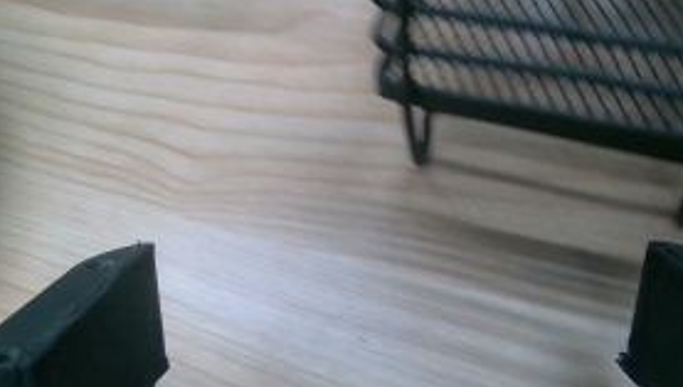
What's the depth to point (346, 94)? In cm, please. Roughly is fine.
Close to 16 cm.
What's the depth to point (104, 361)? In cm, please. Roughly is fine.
Close to 7 cm.
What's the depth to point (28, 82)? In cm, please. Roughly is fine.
Close to 18 cm.
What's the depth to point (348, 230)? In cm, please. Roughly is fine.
Close to 13 cm.
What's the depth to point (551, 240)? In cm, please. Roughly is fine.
Close to 12 cm.
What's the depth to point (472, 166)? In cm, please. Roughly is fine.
Close to 14 cm.
